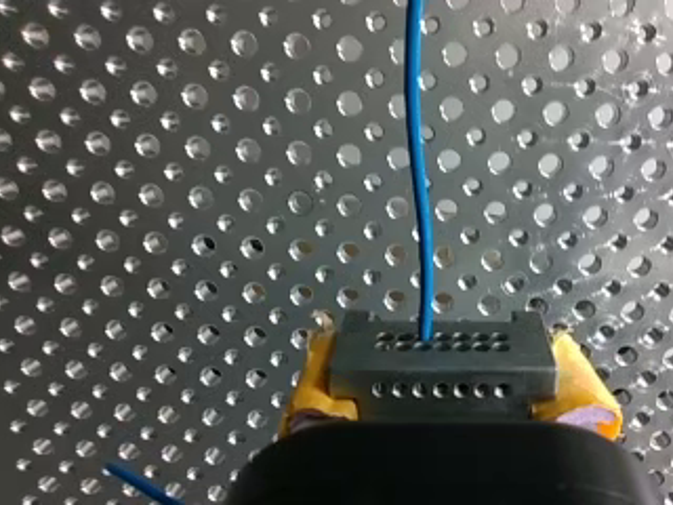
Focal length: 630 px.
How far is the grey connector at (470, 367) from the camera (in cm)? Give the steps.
Actual span ~ 4.3 cm
Edge pixels: (329, 367), (554, 367)
Span in the image = 554 - 329 = 225 px
Distance from the camera = focal length * actual span / span in the image = 630 * 4.3 / 225 = 12.0 cm
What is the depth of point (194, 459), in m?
0.29
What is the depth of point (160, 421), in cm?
28.8
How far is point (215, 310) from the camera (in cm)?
27.2
